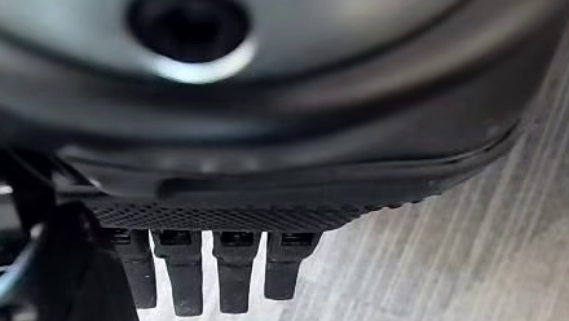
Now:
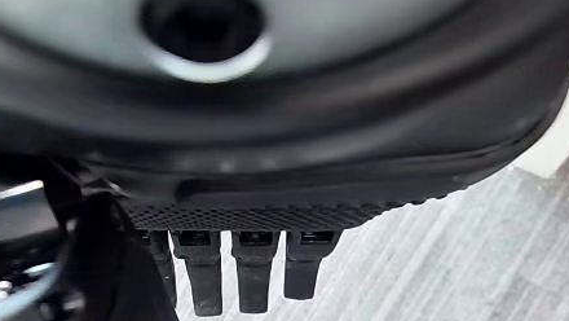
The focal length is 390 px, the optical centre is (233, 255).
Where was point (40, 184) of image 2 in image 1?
moved
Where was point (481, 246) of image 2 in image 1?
hidden
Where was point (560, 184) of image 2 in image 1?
hidden
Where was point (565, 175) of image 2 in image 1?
hidden
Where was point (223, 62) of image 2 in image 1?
moved
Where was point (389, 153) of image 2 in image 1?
on the gripper
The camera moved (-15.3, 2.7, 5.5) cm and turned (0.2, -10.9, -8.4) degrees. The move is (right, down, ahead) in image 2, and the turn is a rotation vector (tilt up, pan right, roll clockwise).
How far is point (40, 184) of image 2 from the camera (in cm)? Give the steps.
Same point in image 1: it moved, so can't triangulate
Estimated depth ≈ 5.3 cm
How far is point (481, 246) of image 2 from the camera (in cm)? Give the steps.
Same point in image 1: hidden, so can't triangulate
Estimated depth ≈ 55.2 cm
